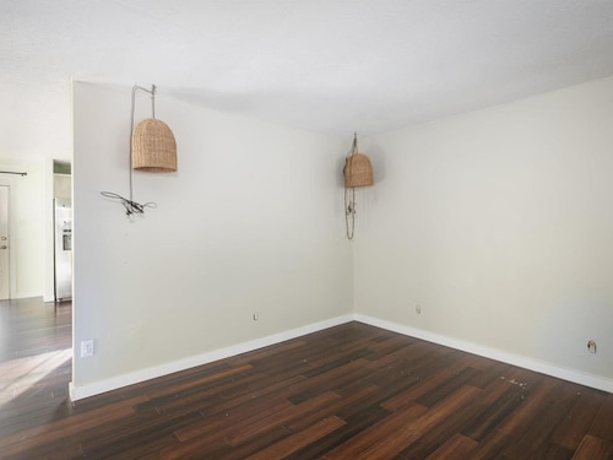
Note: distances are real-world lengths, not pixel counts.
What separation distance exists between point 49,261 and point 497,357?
6.73 m

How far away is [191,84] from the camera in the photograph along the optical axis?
272 centimetres

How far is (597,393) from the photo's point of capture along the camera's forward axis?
8.79 ft

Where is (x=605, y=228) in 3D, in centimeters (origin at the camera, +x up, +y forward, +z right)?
(1, 274, 232)

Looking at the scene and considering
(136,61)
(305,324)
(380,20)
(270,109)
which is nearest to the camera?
(380,20)

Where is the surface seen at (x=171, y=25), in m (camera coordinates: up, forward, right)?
(1.16, 1.93, -0.77)

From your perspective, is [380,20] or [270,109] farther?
[270,109]

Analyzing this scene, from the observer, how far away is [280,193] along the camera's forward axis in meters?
3.86

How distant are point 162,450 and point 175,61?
2.46 m

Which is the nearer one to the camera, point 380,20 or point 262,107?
point 380,20

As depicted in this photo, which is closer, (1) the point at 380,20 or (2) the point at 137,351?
(1) the point at 380,20

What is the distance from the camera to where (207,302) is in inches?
128

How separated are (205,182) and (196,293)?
105 centimetres

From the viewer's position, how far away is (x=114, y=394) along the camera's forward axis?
8.56ft

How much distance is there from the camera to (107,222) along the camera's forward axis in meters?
2.70

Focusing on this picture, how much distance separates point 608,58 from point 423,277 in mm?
2384

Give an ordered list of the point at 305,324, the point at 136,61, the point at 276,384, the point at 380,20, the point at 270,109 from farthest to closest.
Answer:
the point at 305,324, the point at 270,109, the point at 276,384, the point at 136,61, the point at 380,20

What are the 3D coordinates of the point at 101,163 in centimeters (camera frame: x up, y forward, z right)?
(52, 266, -161)

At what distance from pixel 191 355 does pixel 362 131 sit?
3091mm

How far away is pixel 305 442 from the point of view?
2.06 m

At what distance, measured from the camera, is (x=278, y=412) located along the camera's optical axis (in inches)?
93.9

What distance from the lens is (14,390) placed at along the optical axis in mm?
2652

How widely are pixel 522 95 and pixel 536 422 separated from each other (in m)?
2.57
